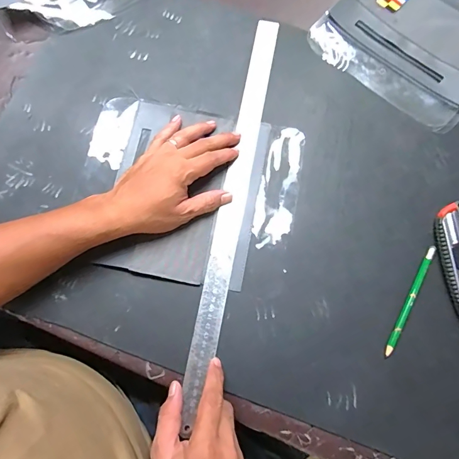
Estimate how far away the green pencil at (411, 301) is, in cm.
40.8
